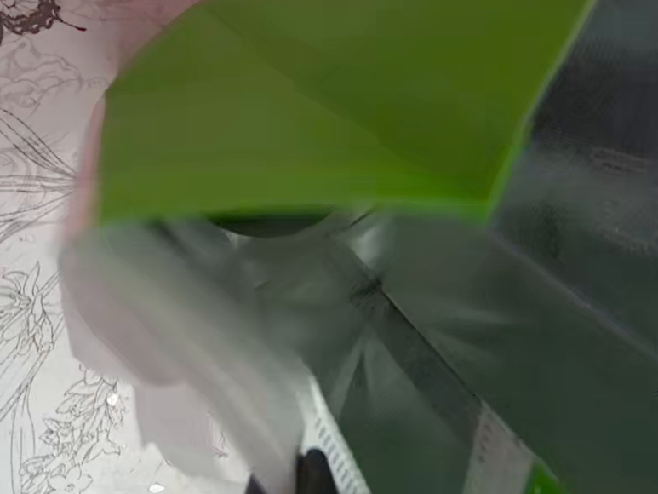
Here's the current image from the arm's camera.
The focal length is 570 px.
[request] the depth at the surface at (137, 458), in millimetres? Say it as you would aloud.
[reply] three hundred twenty-four millimetres
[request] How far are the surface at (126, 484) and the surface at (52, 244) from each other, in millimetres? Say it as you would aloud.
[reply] one hundred twenty-nine millimetres
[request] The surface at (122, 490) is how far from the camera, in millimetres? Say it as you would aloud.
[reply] three hundred twenty-one millimetres
